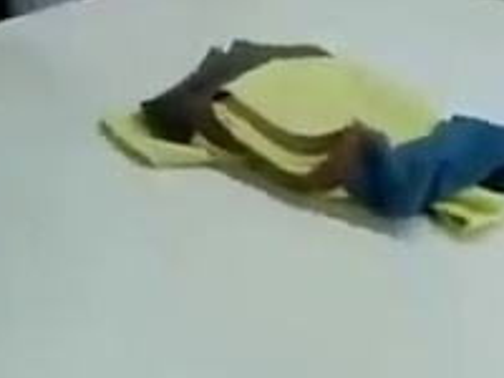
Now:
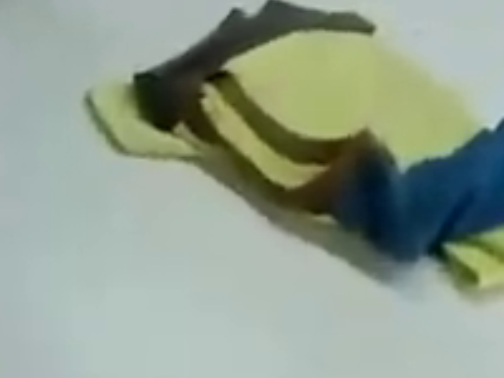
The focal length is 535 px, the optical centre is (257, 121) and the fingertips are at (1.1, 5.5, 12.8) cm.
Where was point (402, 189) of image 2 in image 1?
[396, 162]
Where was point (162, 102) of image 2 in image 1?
[176, 120]
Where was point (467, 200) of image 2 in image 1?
[443, 167]
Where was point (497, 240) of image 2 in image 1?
[472, 196]
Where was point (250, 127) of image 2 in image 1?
[259, 132]
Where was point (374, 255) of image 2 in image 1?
[376, 217]
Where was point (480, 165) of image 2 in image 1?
[449, 141]
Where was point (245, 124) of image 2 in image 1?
[255, 130]
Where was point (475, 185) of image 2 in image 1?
[447, 156]
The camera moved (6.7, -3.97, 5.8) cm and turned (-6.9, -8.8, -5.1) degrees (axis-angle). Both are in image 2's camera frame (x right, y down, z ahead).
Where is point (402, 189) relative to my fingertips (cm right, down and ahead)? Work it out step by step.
Same point in image 1: (396, 162)
Lens distortion: small
With the camera's turn undone = (396, 162) rotated by (6.9, 8.8, 5.1) degrees = (486, 114)
Shift in x = 486 - 402 = 84 px
Pixels from centre = 486 - 257 = 229 px
Depth = (focal length * move right - pixels from centre * move ahead) / shift = (535 * 6.7 - 229 * 5.8) / 84 = (3584.5 - 1328.2) / 84 = 2256.3 / 84 = 26.9 cm
Right of the camera: about 7.5 cm
Down from the camera: about 3.5 cm
Offset = (right, down, depth) - fingertips = (7.5, 3.5, 26.9) - (1.1, 5.5, 12.8) = (6.4, -2.0, 14.1) cm
Is that point where the fingertips would close? no
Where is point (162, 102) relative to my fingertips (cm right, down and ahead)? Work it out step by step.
Same point in image 1: (176, 120)
Lens distortion: small
With the camera's turn undone = (176, 120) rotated by (6.9, 8.8, 5.1) degrees = (262, 52)
Shift in x = 262 - 162 = 100 px
Pixels from centre = 262 - 257 = 5 px
Depth = (focal length * move right - pixels from centre * move ahead) / shift = (535 * 6.7 - 5 * 5.8) / 100 = (3584.5 - 29) / 100 = 3555.5 / 100 = 35.6 cm
Right of the camera = (x - centre x) * depth / focal length = (162 - 257) * 35.6 / 535 = -6.3 cm
Down from the camera = (y - centre y) * depth / focal length = (102 - 121) * 35.6 / 535 = -1.3 cm
Offset = (right, down, depth) - fingertips = (-6.3, -1.3, 35.6) - (1.1, 5.5, 12.8) = (-7.4, -6.8, 22.8) cm
Is that point where the fingertips would close? no
